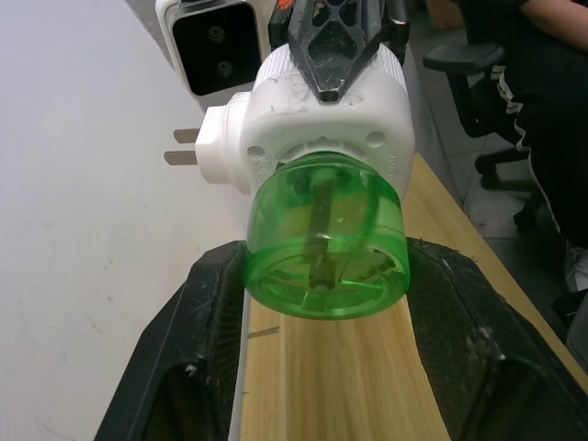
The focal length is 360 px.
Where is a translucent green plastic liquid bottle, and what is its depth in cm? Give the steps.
Pixel: (327, 259)
Edges: (247, 236), (404, 236)
Size in pixels = 404 - 247 = 157 px
Real size ≈ 3.9 cm
Distance = focal length × real size / size in pixels = 360 × 3.9 / 157 = 8.9 cm
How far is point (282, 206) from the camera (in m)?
0.09
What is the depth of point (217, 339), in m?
0.06
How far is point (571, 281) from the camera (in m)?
0.87
